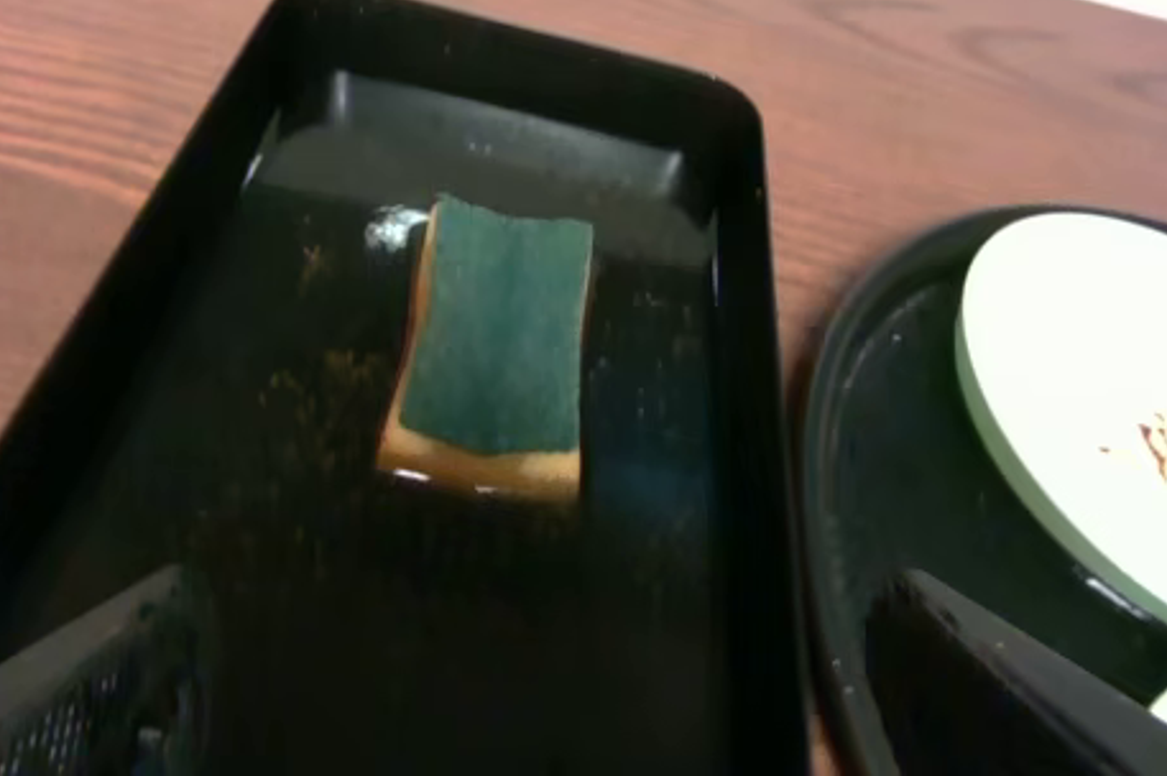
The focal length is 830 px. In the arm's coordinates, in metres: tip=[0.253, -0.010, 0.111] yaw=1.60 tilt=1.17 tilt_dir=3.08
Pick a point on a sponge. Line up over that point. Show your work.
Sponge: pixel (478, 435)
Going straight down, the gripper lands: below the picture
Offset right in the picture ≈ 0.003 m
Offset up in the picture ≈ 0.081 m
Picture right, in the arm's axes = (cos(yaw), sin(yaw)) = (cos(1.60), sin(1.60)) = (-0.029, 1.000)
Picture up, in the arm's axes = (-sin(yaw), cos(yaw)) = (-1.000, -0.029)
Move = offset right × picture right + offset up × picture up = 0.003 × (-0.029, 1.000) + 0.081 × (-1.000, -0.029) = (-0.081, 0.001) m
New position = tip + move = (0.253, -0.010) + (-0.081, 0.001) = (0.172, -0.009) m
Length of the move = √((-0.081)² + 0.001²) = 0.081 m
Already lined up (within 0.02 m)? 0.081 ≥ 0.02, so no
